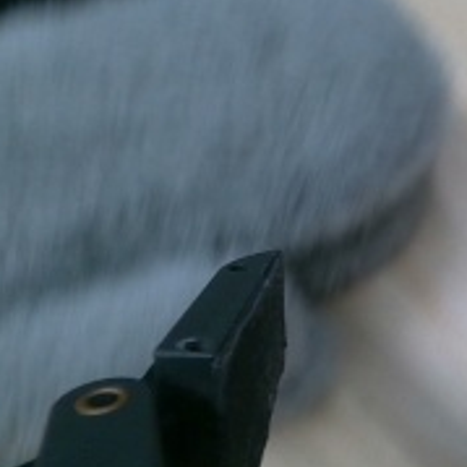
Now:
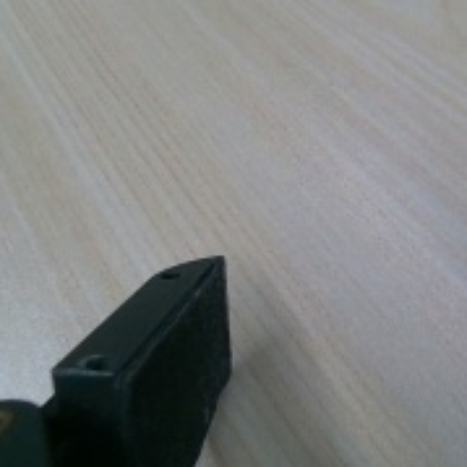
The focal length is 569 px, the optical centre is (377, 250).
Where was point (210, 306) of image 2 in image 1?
on the gripper
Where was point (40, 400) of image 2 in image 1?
on the gripper
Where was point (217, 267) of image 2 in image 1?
on the gripper
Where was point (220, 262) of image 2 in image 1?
on the gripper
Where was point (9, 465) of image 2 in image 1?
on the gripper
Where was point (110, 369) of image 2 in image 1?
on the gripper
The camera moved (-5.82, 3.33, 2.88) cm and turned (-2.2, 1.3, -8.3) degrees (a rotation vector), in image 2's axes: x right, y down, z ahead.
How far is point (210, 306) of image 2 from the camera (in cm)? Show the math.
Match in image 1: it moves with the camera, so can't triangulate
Depth by eye ~ 8.3 cm
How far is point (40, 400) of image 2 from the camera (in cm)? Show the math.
Match in image 1: it moves with the camera, so can't triangulate
Depth by eye ~ 10.0 cm
